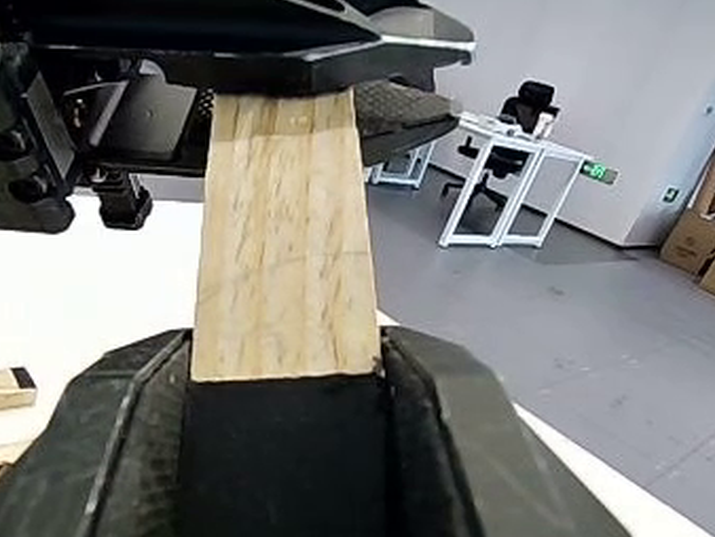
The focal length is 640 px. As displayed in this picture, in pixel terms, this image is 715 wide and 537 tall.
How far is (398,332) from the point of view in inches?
3.59

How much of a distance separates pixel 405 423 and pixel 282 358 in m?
0.021

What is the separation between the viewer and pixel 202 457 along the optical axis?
0.080 metres

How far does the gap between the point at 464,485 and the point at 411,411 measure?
0.056 feet

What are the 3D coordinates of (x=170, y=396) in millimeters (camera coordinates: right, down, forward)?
(-24, 16, 78)

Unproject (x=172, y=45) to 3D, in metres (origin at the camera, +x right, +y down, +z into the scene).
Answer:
(-0.034, -0.041, 0.118)

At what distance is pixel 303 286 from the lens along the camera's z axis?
9.7cm

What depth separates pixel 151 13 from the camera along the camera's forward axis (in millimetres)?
116

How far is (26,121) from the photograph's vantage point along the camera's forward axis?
115 mm

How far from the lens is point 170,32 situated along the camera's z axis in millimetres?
117

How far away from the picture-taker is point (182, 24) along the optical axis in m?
0.117

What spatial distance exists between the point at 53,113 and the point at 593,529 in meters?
0.118

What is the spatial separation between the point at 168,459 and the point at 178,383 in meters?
0.011

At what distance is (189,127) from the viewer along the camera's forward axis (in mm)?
148

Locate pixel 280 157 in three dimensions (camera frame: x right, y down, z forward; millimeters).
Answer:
(-13, -19, 109)

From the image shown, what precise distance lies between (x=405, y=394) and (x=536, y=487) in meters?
0.023

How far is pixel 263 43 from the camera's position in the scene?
4.57 inches
